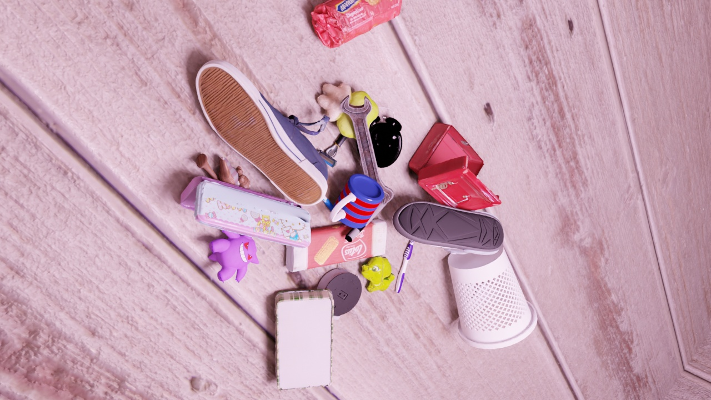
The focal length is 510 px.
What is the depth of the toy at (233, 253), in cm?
89.8
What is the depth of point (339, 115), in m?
0.92
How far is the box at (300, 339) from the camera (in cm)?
101.6
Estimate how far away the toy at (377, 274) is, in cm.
111.3
